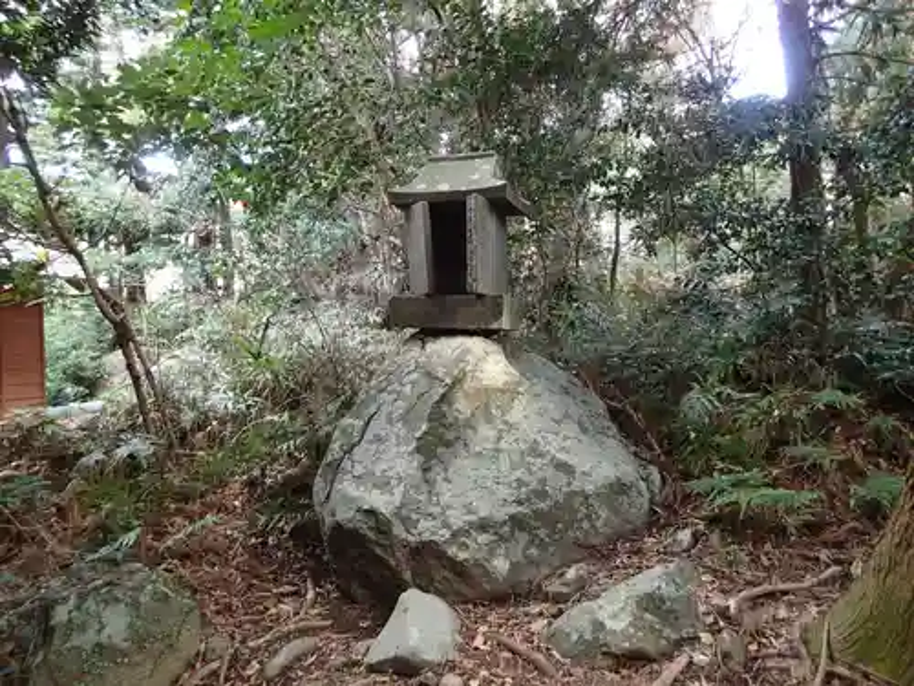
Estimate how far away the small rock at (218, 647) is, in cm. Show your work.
Opposite edges: (205, 644), (232, 644)
Actual span ~ 12.6 cm
Apparent span = 232 - 205 = 27 px
Focal length ~ 620 px
Depth = focal length * actual span / apparent span = 620 * 12.6 / 27 = 289.3 cm
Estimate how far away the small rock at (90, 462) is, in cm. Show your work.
Opposite edges: (72, 474), (108, 455)
Actual span ~ 29.6 cm
Apparent span = sqrt((108 - 72)**2 + (474 - 455)**2) = 41 px
Depth = focal length * actual span / apparent span = 620 * 29.6 / 41 = 447.6 cm
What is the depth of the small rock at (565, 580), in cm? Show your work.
Opposite edges: (546, 597), (588, 568)
Actual span ~ 25.6 cm
Apparent span = sqrt((588 - 546)**2 + (597 - 568)**2) = 51 px
Depth = focal length * actual span / apparent span = 620 * 25.6 / 51 = 311.2 cm
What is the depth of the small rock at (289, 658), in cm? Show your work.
Opposite edges: (263, 676), (318, 638)
Actual span ~ 31.1 cm
Apparent span = sqrt((318 - 263)**2 + (676 - 638)**2) = 67 px
Depth = focal length * actual span / apparent span = 620 * 31.1 / 67 = 287.8 cm
